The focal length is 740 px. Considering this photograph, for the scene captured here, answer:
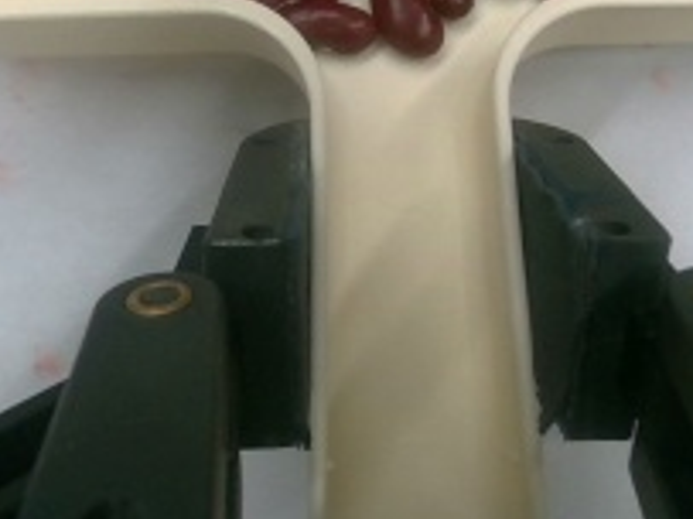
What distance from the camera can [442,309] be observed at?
0.334 ft

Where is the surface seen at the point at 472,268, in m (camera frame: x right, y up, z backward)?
(0.018, -0.001, -0.102)

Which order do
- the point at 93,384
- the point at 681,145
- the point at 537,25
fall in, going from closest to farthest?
the point at 93,384 → the point at 537,25 → the point at 681,145

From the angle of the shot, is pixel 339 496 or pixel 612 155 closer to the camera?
pixel 339 496

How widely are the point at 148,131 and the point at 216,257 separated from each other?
0.205ft

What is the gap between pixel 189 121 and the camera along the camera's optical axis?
0.399 ft

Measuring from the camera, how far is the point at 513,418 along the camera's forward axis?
0.324 feet

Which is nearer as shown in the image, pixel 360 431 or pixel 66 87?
pixel 360 431

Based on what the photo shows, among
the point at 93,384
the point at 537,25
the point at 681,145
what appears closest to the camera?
the point at 93,384

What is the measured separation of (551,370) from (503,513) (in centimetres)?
3.3

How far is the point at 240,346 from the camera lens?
68 mm

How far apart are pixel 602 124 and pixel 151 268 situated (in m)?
0.076

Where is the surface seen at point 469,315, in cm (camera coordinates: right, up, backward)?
(1.7, -0.8, -10.3)

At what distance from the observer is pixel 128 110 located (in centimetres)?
12.2

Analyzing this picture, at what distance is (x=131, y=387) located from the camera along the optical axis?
0.054 meters

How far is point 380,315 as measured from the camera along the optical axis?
10.0 cm

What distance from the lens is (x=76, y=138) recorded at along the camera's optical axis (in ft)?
0.401

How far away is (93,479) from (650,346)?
0.048 metres

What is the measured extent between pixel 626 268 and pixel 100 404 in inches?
1.79

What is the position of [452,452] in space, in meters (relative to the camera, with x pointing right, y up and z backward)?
(0.014, -0.026, -0.100)

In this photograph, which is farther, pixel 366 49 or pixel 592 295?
pixel 366 49

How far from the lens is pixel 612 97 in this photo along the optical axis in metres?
0.118

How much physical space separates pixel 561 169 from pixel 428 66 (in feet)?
0.109
